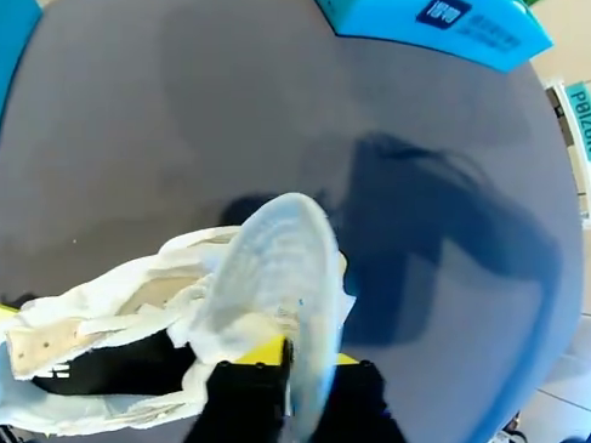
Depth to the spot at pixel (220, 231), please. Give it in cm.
16.2 cm
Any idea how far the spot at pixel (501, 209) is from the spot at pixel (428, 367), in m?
0.206 m
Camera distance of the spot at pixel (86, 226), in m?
0.150 m
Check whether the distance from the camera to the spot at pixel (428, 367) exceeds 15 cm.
Yes
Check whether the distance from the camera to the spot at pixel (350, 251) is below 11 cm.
No
